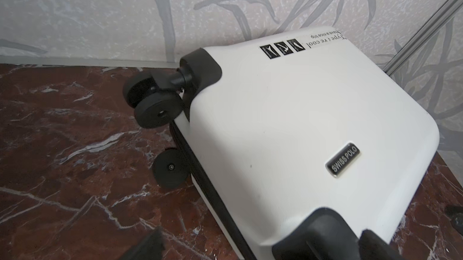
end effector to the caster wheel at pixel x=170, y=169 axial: 21 cm
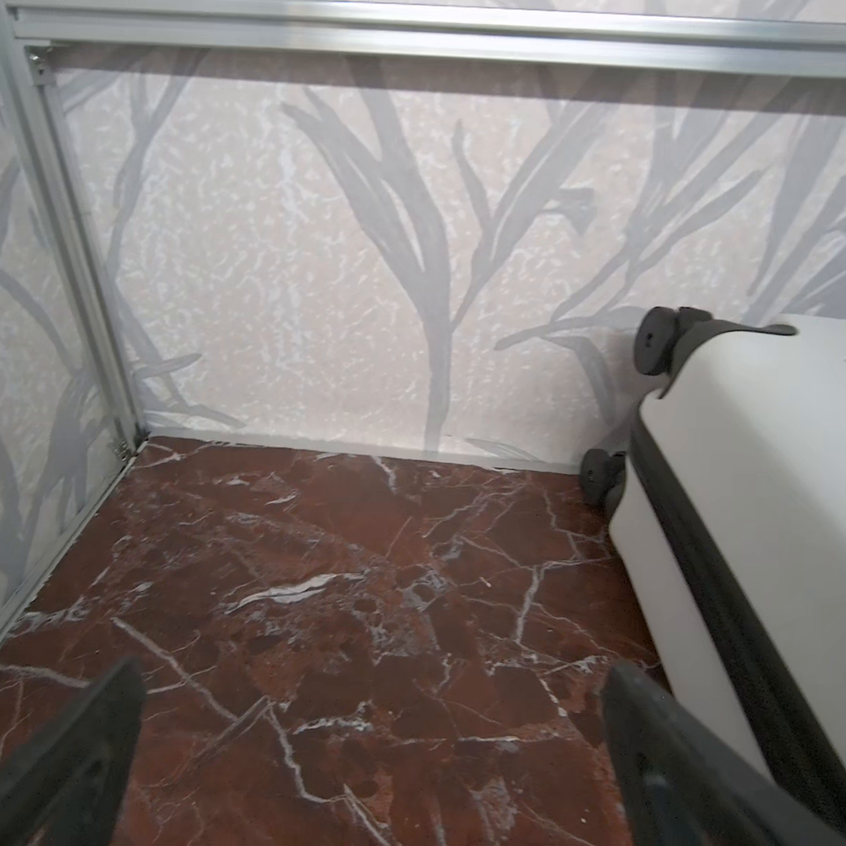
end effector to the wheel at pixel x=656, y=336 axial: 34 cm
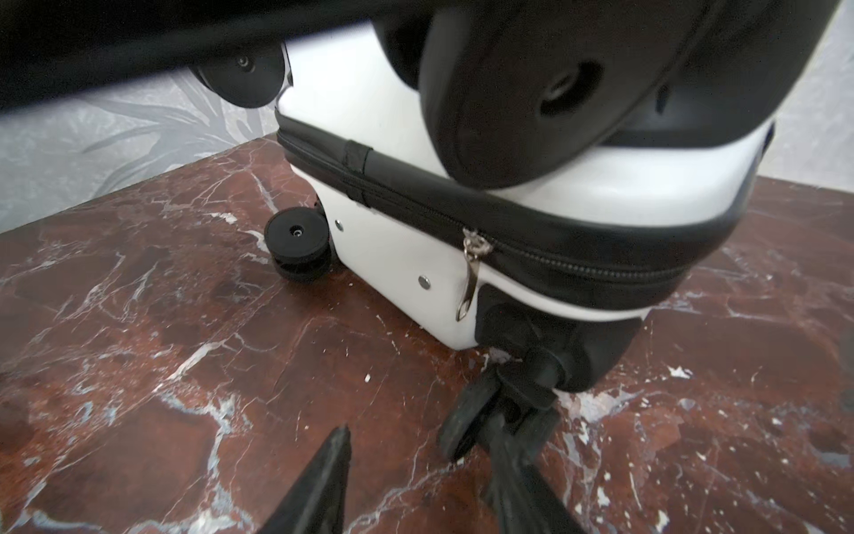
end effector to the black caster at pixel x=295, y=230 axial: 22 cm
